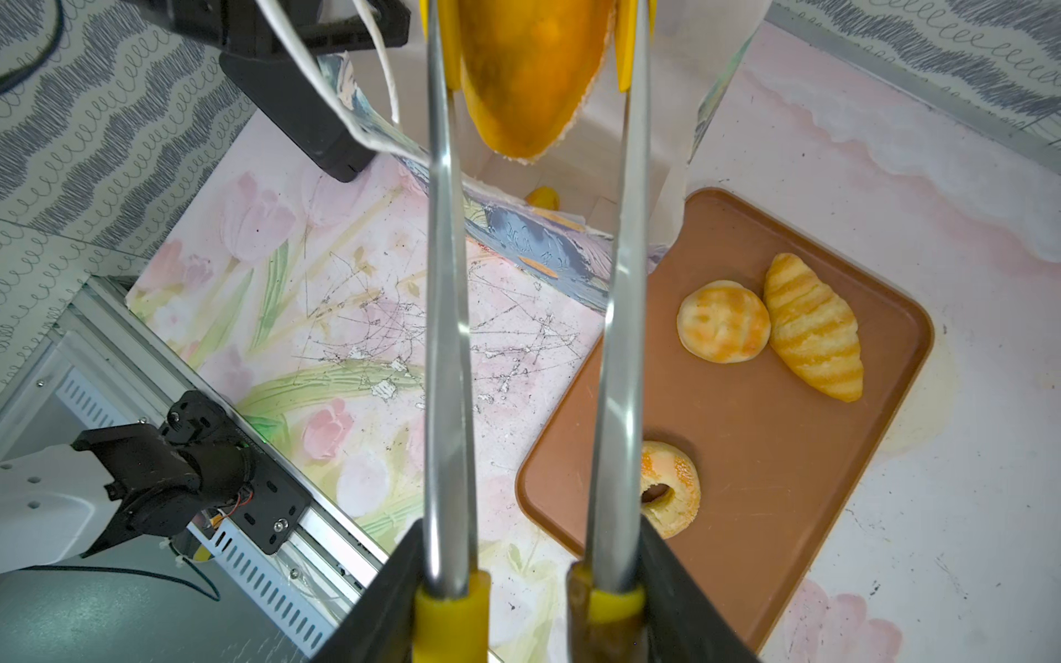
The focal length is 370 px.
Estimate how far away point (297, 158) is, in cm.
46.7
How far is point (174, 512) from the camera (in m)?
0.321
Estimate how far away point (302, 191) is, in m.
0.461
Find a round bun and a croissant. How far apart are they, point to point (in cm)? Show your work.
Round bun: pixel (723, 322), depth ≈ 34.2 cm
Croissant: pixel (815, 327), depth ≈ 33.6 cm
Gap across the image ≈ 8.1 cm
Depth gap = 34.2 − 33.6 = 0.6 cm
Distance = √(gap across the image² + depth gap²) = √(8.1² + 0.6²) = 8.1 cm
